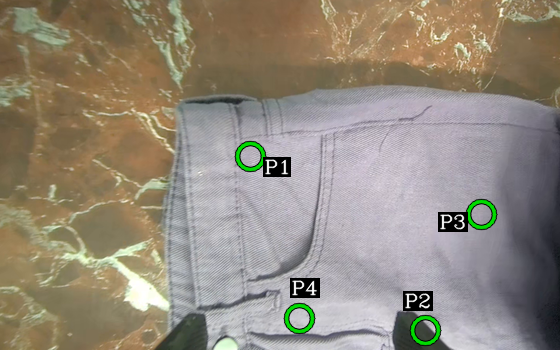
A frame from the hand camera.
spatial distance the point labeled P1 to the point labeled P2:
13.2 centimeters.
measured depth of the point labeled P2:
7.7 centimeters.
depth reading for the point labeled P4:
19.4 centimeters.
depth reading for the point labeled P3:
19.5 centimeters.
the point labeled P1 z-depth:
17.9 centimeters.
